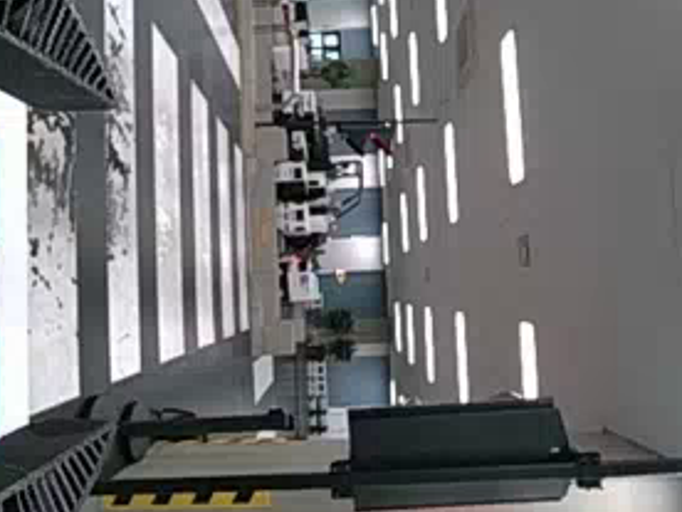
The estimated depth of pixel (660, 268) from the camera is 265.5 cm.
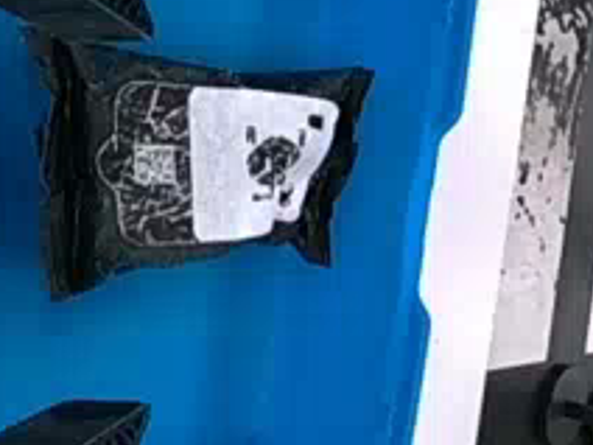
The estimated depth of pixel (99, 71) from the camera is 21.4 cm.
